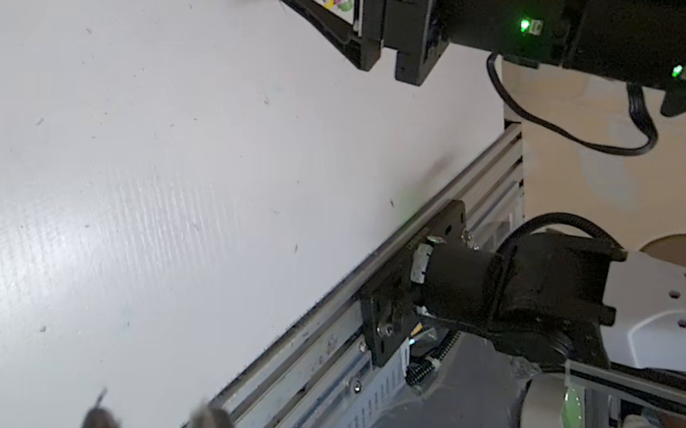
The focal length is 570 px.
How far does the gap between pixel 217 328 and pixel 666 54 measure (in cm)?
25.7

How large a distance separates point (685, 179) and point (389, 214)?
40.0cm

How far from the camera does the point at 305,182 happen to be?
0.423 metres

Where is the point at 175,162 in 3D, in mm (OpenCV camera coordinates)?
(-92, -26, 309)

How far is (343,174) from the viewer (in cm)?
46.7

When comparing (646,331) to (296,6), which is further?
(646,331)

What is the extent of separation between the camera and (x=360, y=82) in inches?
18.49

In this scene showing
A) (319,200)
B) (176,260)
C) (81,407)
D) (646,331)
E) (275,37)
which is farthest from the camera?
(646,331)

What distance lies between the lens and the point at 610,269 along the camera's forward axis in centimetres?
50.2

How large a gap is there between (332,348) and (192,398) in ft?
0.498

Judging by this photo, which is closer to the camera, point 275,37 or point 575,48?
point 575,48

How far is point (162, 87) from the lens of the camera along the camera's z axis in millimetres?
292

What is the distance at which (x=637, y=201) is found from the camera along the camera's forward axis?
0.807 metres

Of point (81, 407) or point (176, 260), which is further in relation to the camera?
point (176, 260)

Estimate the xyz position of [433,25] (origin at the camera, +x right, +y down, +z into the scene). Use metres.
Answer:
(0.042, -0.088, 0.301)

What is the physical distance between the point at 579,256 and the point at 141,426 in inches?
13.84

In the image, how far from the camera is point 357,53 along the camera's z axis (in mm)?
321

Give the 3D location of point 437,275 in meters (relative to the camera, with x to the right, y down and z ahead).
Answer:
(0.072, 0.046, 0.559)

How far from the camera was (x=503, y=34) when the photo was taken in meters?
0.305

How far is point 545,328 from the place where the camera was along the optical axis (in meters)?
0.517

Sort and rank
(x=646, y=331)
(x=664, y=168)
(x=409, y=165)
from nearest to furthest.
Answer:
1. (x=646, y=331)
2. (x=409, y=165)
3. (x=664, y=168)

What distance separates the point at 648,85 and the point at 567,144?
52.6cm

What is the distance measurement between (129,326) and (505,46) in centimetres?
23.2
